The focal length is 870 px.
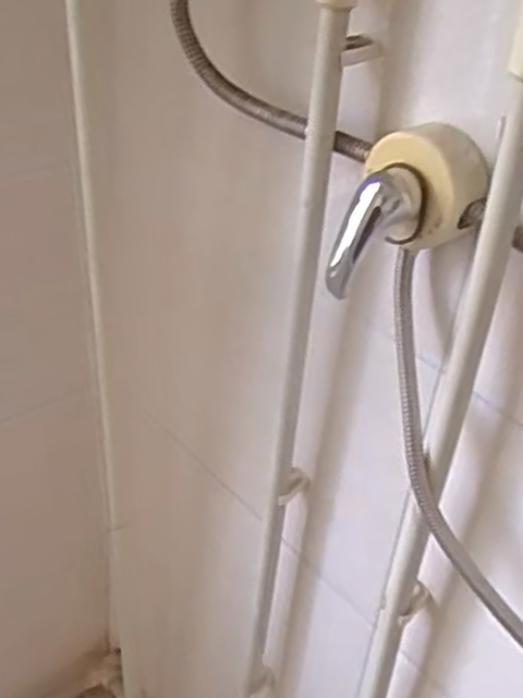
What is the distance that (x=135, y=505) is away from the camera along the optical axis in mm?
1083

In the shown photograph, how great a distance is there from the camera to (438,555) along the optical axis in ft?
2.437

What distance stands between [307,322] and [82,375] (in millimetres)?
389

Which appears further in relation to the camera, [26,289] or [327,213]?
[26,289]

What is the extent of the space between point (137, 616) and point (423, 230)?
747 millimetres

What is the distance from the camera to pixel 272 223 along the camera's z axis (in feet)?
2.458

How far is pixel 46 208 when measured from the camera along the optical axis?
92.3cm

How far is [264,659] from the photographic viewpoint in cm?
94.6

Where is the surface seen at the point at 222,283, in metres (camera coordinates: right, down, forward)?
(-0.038, -0.066, 0.869)

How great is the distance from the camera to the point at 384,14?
610mm

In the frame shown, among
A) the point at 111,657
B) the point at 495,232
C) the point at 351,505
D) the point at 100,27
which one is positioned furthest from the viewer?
the point at 111,657

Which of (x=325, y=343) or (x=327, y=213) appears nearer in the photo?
(x=327, y=213)

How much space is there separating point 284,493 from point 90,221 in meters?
0.369

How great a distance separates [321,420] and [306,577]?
7.30 inches

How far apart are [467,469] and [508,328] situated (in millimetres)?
126

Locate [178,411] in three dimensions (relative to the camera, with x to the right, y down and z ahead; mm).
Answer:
(-92, 67, 989)

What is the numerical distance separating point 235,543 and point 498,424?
0.431 m

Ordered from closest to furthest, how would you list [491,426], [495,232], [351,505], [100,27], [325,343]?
[495,232] → [491,426] → [325,343] → [351,505] → [100,27]

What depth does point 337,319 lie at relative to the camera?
2.381 ft

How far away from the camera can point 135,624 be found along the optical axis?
1137 millimetres

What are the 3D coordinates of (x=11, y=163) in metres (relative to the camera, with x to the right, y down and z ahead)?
(-0.252, -0.188, 0.879)

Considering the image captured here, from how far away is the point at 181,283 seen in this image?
3.045 feet

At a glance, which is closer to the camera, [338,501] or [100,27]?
[338,501]
